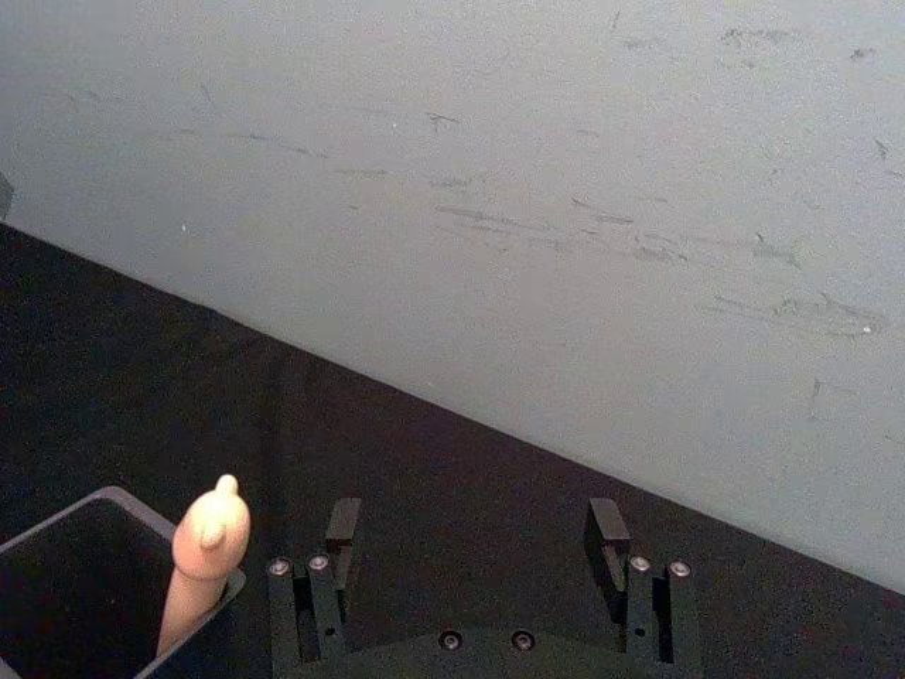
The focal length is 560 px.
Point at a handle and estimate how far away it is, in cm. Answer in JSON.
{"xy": [205, 562], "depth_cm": 13.0}
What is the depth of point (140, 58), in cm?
48.4
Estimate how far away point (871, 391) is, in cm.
31.4
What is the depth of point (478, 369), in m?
0.436
